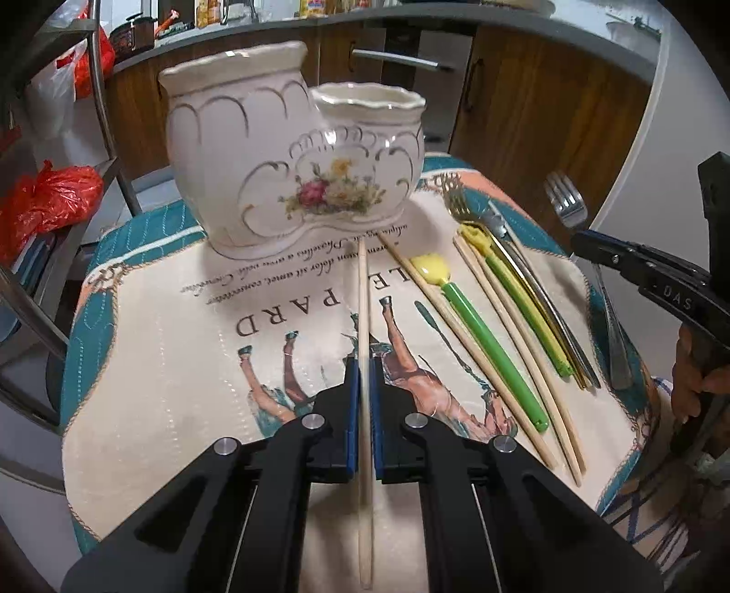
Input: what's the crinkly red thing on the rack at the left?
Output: a plastic bag
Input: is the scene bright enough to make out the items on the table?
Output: yes, well lit
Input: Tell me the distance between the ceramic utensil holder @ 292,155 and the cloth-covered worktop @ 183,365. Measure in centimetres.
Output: 12.7 centimeters.
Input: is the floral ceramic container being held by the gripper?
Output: No, it's standing on the table beyond the gripper.
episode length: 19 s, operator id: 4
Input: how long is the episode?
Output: 19 s
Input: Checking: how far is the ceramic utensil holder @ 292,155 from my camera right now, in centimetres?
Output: 13.0 centimeters.
